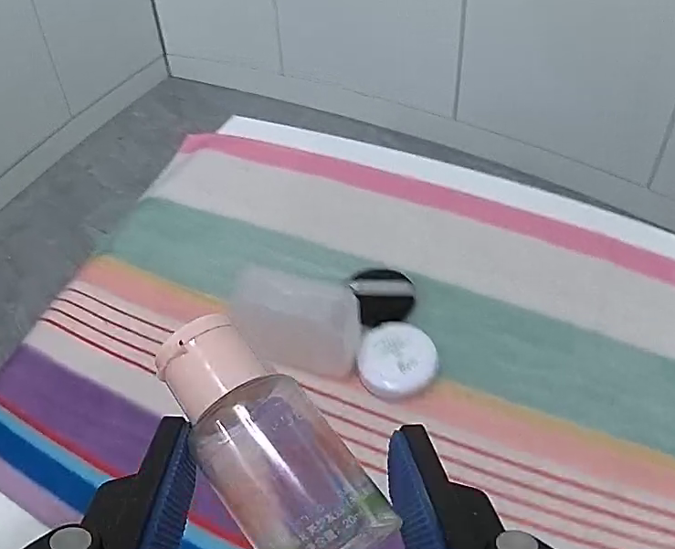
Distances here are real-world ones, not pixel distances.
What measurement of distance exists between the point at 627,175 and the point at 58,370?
1146 mm

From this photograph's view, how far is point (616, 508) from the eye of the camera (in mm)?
319

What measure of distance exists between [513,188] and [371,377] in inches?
10.21

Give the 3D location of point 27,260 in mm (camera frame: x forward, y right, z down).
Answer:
(1117, -683, -34)

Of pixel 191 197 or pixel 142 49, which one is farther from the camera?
pixel 142 49

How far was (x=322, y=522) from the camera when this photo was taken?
0.333 ft

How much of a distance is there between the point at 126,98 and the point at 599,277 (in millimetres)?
1432

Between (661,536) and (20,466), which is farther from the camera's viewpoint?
(20,466)

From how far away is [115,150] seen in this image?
136.6 centimetres

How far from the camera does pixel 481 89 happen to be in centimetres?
116.0

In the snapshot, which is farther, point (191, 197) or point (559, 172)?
point (559, 172)

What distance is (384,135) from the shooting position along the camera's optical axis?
135.7 centimetres

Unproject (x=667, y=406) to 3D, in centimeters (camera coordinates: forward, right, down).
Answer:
(36.6, 25.2, 9.6)

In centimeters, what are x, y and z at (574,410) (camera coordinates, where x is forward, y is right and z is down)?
(37.0, 17.1, 9.5)

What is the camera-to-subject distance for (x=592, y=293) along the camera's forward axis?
438 mm

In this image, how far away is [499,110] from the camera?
1.178 metres

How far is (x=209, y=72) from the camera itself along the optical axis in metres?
1.532

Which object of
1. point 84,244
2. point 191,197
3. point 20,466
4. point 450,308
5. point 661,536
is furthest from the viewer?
point 84,244

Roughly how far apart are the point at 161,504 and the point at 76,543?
0.060ft

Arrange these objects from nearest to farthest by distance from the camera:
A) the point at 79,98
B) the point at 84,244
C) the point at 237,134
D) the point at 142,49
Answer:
the point at 237,134, the point at 84,244, the point at 79,98, the point at 142,49

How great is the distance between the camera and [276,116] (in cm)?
142.5

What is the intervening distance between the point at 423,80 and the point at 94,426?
1.082m

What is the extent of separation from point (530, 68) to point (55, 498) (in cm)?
110.7
